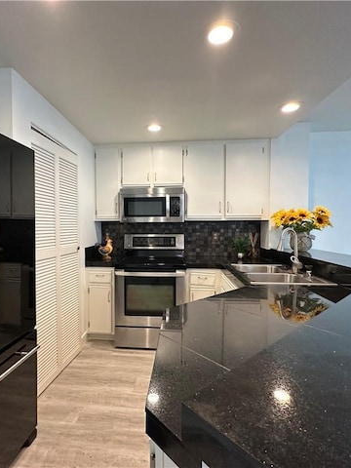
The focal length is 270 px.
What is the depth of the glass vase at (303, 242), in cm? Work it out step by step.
Edge pixels: (289, 239), (314, 239)
Physical size ≈ 25.1 cm
Size in the image = 314 - 289 = 25 px
Distance = focal length * physical size / size in the image = 270 * 25.1 / 25 = 271.1 cm
